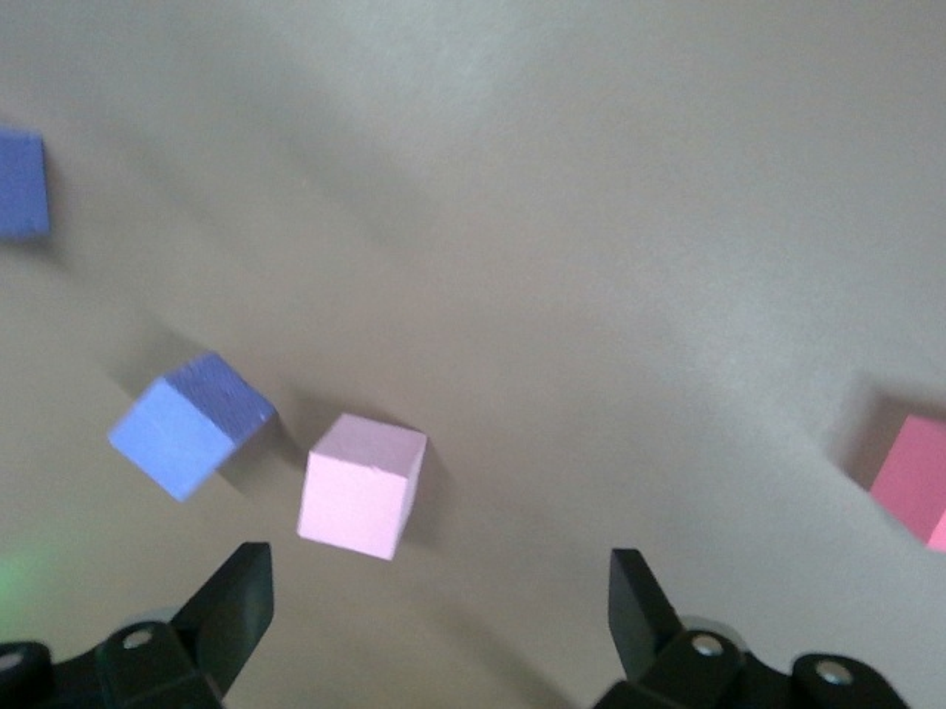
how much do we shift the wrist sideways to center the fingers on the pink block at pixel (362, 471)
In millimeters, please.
57 left
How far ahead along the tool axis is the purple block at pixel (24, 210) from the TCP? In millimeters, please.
201
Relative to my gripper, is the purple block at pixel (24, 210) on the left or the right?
left
